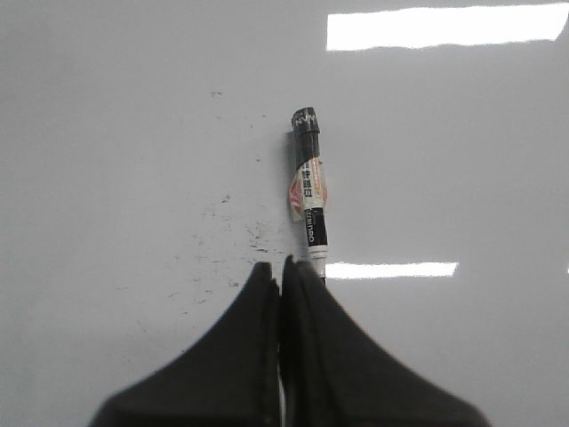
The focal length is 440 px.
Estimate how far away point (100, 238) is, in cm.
34.2
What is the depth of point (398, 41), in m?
0.379
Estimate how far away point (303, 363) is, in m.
0.078
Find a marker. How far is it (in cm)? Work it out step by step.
Pixel: (307, 193)
Edges: (306, 108), (309, 254)
Apparent span = √((309 - 306)² + (254 - 108)²) = 146 px
Physical span ≈ 11.1 cm
Depth = focal length × physical span / apparent span = 440 × 11.1 / 146 = 33.5 cm
